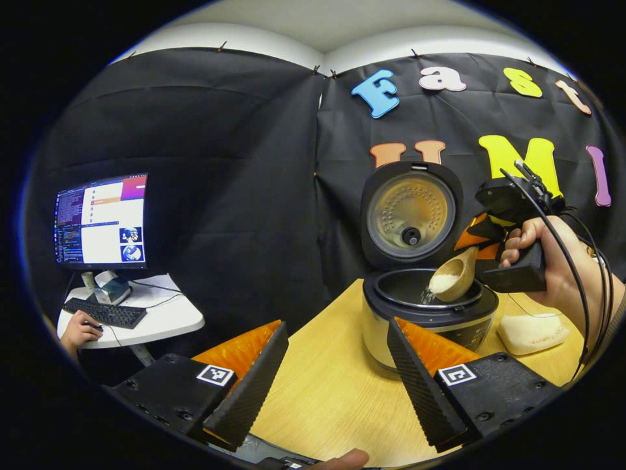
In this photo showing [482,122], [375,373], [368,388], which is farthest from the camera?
[482,122]

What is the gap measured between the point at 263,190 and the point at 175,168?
40.3 centimetres

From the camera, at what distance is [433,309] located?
0.218 m

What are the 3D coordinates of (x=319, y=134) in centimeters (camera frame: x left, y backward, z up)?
(-1.5, -94.7, 58.2)

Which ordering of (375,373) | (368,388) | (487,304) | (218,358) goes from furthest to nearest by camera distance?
(375,373), (368,388), (487,304), (218,358)

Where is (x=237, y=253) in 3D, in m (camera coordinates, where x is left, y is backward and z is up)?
(0.310, -0.803, -0.084)

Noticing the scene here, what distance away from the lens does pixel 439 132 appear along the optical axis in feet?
2.026

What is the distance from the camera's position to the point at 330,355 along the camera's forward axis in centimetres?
32.1

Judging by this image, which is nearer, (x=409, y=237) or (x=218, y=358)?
(x=218, y=358)

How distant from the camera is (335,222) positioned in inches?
36.44

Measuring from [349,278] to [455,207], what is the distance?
64.0cm

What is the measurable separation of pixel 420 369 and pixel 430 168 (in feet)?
1.205

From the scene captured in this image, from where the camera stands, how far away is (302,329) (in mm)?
418

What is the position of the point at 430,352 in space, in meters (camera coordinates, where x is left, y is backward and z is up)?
(-0.062, -0.082, -0.074)

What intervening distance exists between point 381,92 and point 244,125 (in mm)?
676

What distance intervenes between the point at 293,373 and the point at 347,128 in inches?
41.96

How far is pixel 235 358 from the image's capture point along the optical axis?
0.288 feet

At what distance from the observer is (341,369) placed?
0.277 m

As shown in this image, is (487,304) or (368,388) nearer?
(487,304)

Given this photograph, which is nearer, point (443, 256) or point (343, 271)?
point (443, 256)

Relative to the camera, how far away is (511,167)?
425 mm

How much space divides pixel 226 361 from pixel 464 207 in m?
0.783

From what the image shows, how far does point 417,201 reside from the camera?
369 millimetres
